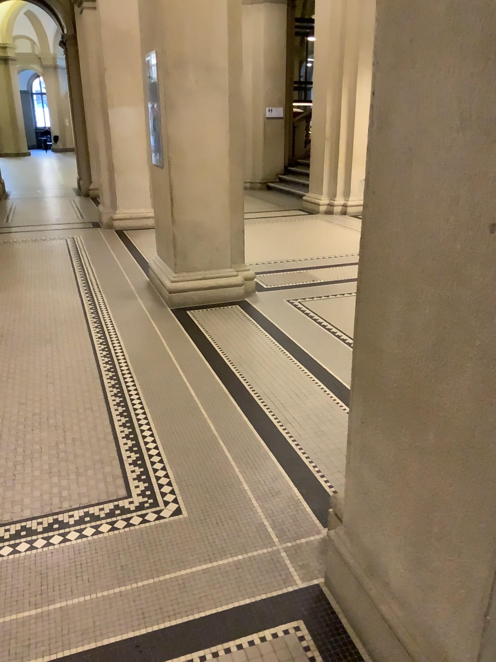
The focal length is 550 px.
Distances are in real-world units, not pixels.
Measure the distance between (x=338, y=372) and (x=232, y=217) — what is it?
204 centimetres

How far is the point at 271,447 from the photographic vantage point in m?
2.78

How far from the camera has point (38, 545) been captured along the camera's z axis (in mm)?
2129

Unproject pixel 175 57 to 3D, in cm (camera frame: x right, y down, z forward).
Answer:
(-56, -211, 433)

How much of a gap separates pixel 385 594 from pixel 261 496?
88 cm

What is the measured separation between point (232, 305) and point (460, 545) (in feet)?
12.0

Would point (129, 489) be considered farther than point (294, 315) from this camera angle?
No

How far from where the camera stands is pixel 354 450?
5.58 feet

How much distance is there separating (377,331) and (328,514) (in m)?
1.00

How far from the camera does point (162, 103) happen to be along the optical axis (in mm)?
4445

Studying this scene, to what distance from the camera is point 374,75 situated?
134cm

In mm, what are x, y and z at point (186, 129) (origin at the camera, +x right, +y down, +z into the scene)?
(-505, -1610, 4543)

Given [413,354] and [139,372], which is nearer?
[413,354]

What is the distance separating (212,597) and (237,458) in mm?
848

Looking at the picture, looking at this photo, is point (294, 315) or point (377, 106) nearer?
point (377, 106)

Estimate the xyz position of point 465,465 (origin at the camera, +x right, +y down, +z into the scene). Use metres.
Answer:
(0.48, 0.31, 1.20)

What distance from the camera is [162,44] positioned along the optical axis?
4.30 meters

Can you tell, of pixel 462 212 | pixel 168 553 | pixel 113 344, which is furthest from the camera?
pixel 113 344

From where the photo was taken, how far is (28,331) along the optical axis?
14.0 feet

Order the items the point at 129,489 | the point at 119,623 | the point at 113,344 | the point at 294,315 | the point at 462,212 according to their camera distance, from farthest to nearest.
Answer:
the point at 294,315 > the point at 113,344 > the point at 129,489 > the point at 119,623 > the point at 462,212

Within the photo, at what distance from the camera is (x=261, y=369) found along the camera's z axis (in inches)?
143

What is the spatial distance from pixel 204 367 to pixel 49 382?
0.99m

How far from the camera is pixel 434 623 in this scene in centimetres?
139
